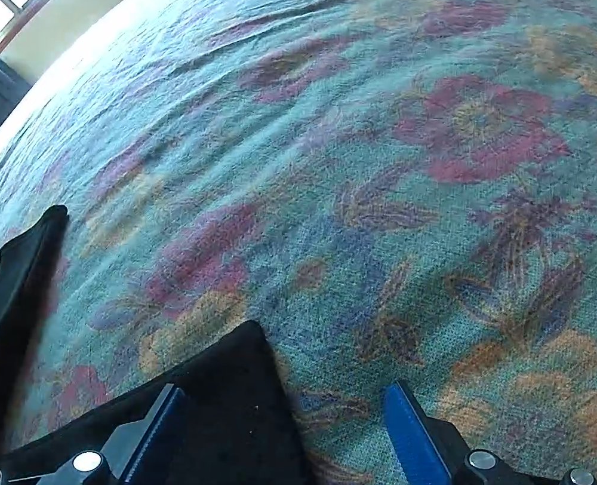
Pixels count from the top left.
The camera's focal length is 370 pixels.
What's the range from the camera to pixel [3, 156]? About 62.1cm.
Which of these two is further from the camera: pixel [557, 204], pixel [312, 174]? Pixel [312, 174] is more distant.
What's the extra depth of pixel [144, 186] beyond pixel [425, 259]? Close to 10.2cm.
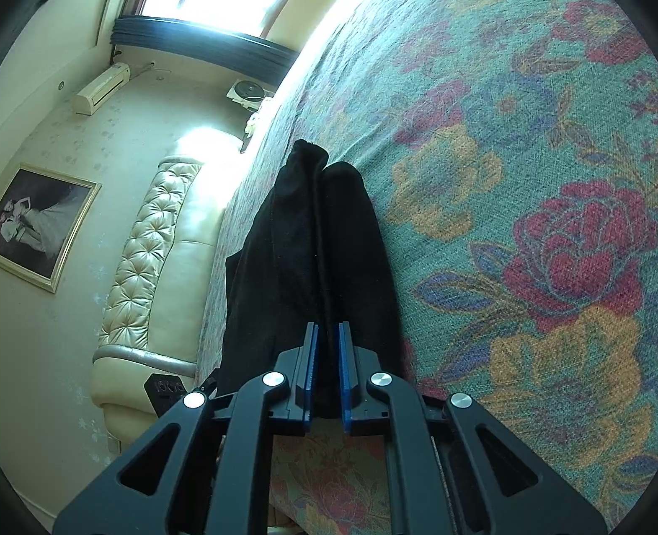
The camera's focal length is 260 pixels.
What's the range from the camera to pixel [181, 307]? About 109.3cm.
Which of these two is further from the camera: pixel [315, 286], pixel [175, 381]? Pixel [175, 381] is more distant.
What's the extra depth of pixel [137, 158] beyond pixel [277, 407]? Close to 146.8cm.
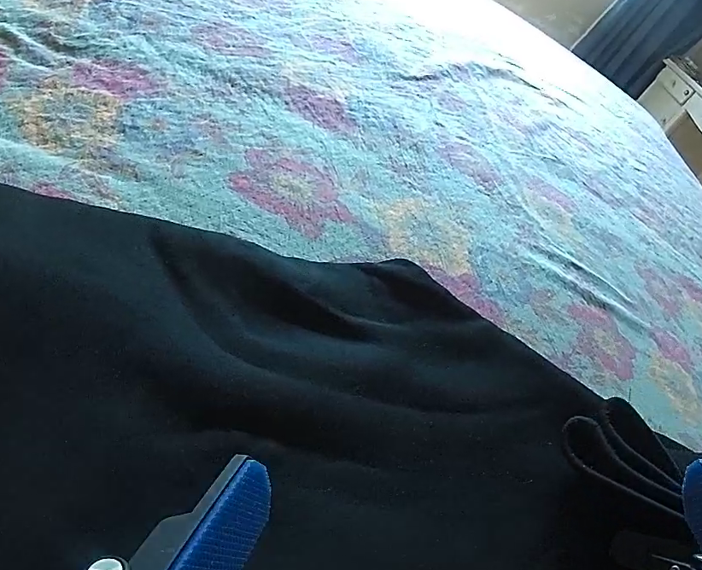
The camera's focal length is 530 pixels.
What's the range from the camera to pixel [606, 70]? About 277.1cm.
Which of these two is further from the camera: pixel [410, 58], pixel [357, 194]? Pixel [410, 58] is more distant.
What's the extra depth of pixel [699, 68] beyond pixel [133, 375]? Close to 243.1cm.
